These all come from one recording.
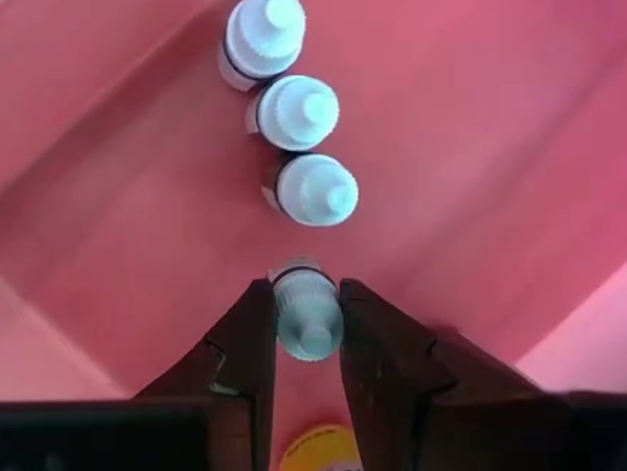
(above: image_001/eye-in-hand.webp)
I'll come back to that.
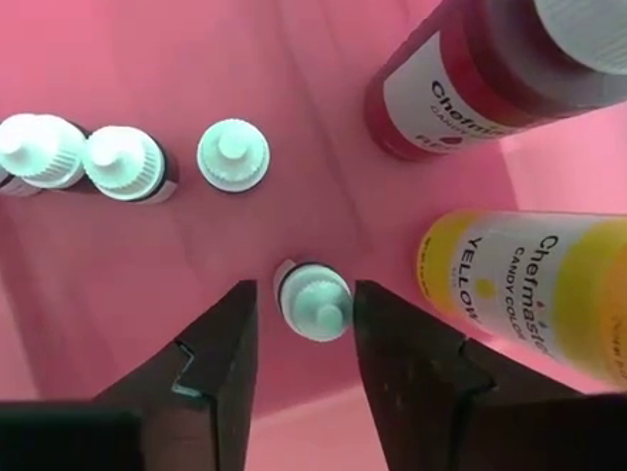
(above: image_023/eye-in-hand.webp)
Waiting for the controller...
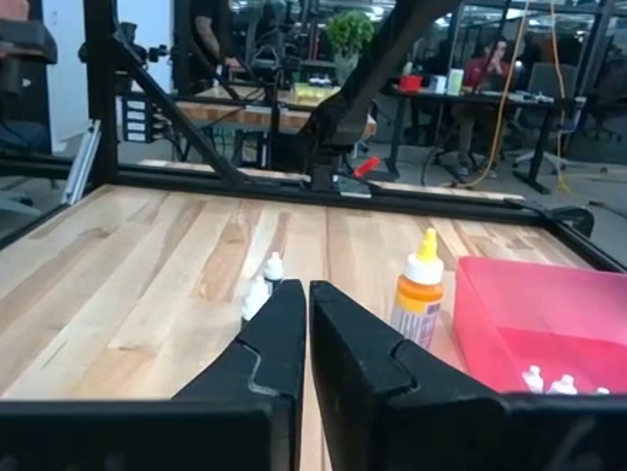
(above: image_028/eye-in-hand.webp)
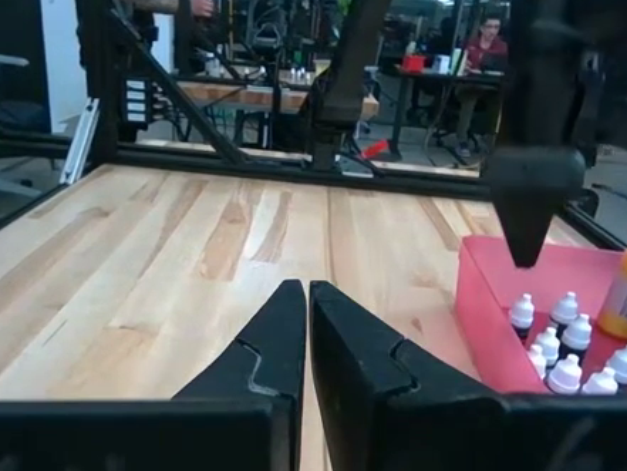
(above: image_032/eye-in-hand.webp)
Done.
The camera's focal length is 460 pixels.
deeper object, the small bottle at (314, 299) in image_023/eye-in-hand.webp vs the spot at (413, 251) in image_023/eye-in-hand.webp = spot at (413, 251) in image_023/eye-in-hand.webp
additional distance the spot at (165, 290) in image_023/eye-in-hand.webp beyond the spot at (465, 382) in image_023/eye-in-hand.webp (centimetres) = 8
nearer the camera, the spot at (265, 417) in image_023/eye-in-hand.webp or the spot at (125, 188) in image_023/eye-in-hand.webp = spot at (125, 188) in image_023/eye-in-hand.webp
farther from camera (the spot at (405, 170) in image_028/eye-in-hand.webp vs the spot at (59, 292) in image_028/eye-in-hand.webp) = spot at (405, 170) in image_028/eye-in-hand.webp
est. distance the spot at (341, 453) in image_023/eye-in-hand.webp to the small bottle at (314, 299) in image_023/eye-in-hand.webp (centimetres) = 8
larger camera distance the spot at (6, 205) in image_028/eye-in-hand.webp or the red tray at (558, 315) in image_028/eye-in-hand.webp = spot at (6, 205) in image_028/eye-in-hand.webp
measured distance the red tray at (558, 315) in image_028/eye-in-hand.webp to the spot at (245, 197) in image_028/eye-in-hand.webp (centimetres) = 48
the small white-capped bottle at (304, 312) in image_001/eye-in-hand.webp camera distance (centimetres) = 10
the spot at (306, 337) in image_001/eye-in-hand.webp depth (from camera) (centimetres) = 9
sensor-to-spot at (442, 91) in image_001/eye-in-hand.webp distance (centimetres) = 16
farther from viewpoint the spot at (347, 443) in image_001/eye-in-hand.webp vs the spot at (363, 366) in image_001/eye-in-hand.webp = spot at (347, 443) in image_001/eye-in-hand.webp
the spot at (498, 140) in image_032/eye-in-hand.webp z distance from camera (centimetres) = 35
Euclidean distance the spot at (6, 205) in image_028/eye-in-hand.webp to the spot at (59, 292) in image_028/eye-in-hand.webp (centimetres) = 267
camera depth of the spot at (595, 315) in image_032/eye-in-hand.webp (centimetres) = 46
